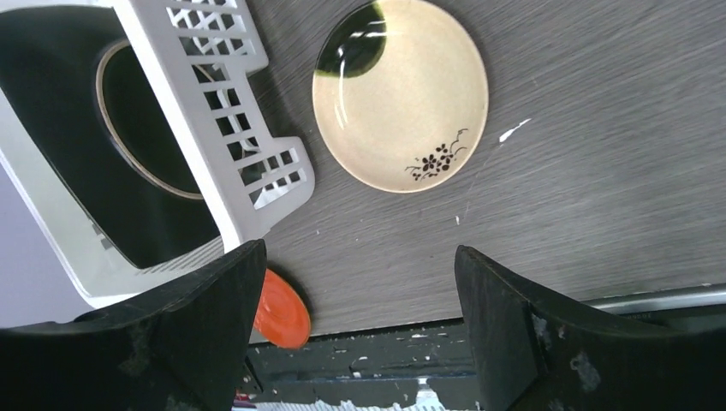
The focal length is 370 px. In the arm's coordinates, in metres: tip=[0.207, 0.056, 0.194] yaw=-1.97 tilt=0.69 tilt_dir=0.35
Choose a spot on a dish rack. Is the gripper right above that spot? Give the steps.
Dish rack: at (185, 33)
Where the gripper would land: (468, 156)
Error right in the image ≈ -0.179 m
Error up in the image ≈ 0.085 m
Image right, in the arm's axes = (cos(yaw), sin(yaw)) = (cos(-1.97), sin(-1.97)) = (-0.389, -0.921)
Image up, in the arm's axes = (-sin(yaw), cos(yaw)) = (0.921, -0.389)
Move = error right · image right + error up · image up = -0.179 · (-0.389, -0.921) + 0.085 · (0.921, -0.389) = (0.148, 0.132) m
Goal = tip + move = (0.207, 0.056) + (0.148, 0.132) = (0.355, 0.188) m
Length of the move = √(0.148² + 0.132²) = 0.198 m
Lined up (within 0.02 m)? 0.198 ≥ 0.02, so no
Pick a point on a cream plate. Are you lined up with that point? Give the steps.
Cream plate: at (401, 90)
Where the gripper would land: (468, 156)
Error right in the image ≈ -0.062 m
Error up in the image ≈ 0.044 m
Image right, in the arm's axes = (cos(yaw), sin(yaw)) = (cos(-1.97), sin(-1.97)) = (-0.389, -0.921)
Image up, in the arm's axes = (-sin(yaw), cos(yaw)) = (0.921, -0.389)
Move = error right · image right + error up · image up = -0.062 · (-0.389, -0.921) + 0.044 · (0.921, -0.389) = (0.065, 0.040) m
Goal = tip + move = (0.207, 0.056) + (0.065, 0.040) = (0.272, 0.096) m
Length of the move = √(0.065² + 0.040²) = 0.076 m
Lined up (within 0.02 m)? 0.076 ≥ 0.02, so no
